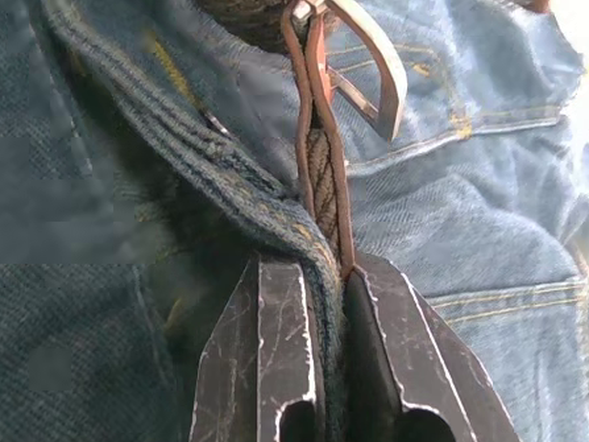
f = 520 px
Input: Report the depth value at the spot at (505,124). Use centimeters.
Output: 25.6
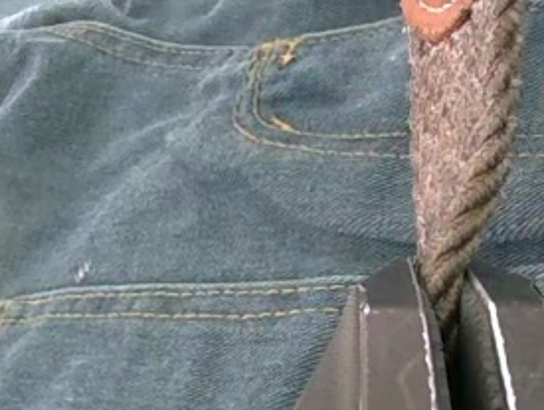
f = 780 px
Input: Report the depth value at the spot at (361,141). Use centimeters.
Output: 18.7
